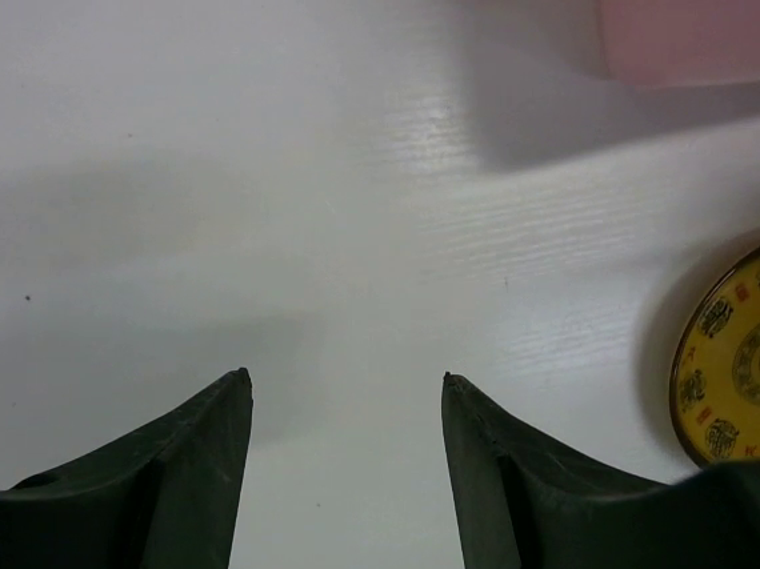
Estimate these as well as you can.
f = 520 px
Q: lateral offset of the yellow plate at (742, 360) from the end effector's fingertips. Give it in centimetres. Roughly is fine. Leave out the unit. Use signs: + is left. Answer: -21
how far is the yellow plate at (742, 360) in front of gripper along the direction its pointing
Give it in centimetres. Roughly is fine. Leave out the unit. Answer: 8
